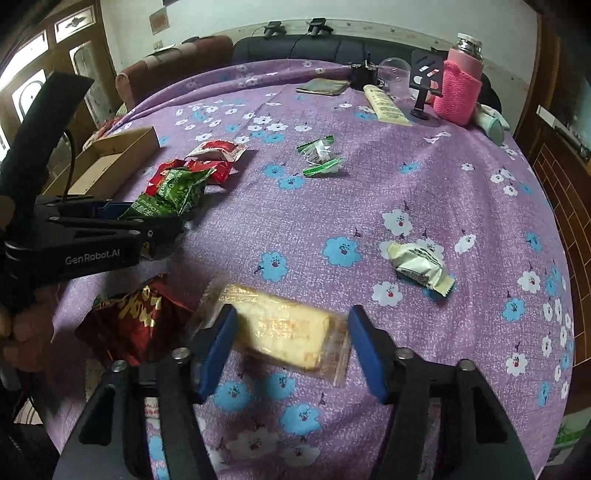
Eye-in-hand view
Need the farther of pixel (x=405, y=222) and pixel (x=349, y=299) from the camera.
Pixel (x=405, y=222)
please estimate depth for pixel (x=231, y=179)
20.8 centimeters
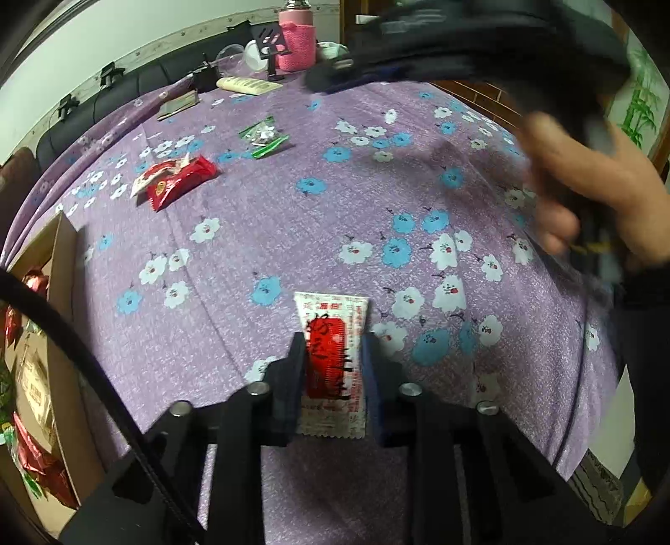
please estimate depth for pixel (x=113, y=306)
13.7 centimeters
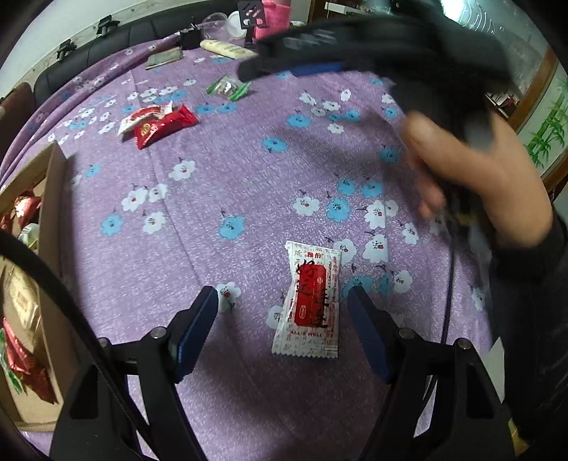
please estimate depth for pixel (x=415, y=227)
16.3 centimeters
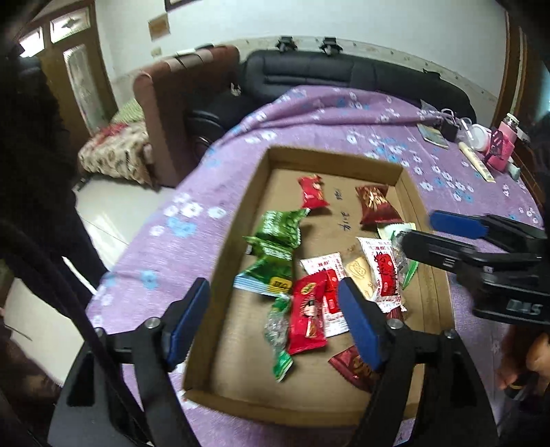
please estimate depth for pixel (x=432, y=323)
14.1 centimeters
